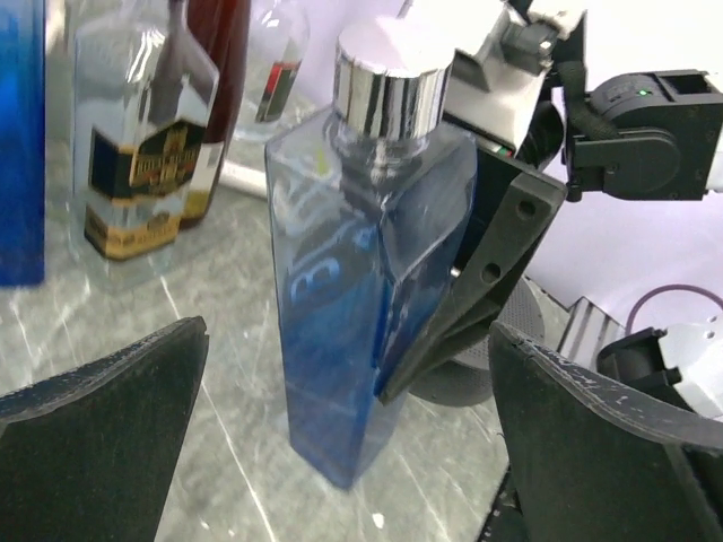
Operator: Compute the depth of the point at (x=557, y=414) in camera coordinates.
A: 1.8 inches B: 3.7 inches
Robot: B
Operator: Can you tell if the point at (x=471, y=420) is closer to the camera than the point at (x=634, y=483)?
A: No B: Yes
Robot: A
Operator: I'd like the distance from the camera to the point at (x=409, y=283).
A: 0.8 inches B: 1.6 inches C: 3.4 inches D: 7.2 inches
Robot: D
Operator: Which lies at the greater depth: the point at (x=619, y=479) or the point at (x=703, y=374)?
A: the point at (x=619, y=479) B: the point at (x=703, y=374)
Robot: B
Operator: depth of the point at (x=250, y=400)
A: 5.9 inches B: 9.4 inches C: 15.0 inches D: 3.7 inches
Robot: C
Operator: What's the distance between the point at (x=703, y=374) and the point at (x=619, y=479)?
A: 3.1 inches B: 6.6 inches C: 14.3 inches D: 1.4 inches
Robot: C
